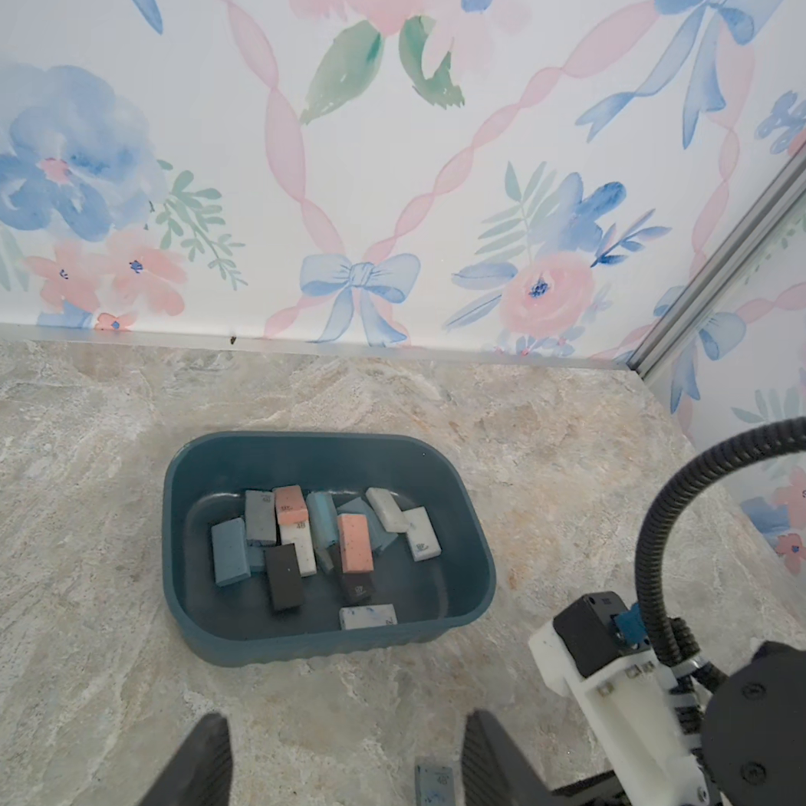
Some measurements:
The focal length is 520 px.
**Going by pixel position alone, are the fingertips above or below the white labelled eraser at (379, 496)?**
below

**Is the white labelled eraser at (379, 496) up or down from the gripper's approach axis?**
down

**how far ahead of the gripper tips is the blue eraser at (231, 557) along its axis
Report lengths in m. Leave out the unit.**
0.243

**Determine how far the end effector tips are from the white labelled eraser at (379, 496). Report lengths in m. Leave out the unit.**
0.378

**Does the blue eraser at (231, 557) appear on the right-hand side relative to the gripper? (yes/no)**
no

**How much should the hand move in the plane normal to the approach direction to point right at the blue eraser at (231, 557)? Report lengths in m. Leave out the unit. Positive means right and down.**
[-0.089, 0.159]

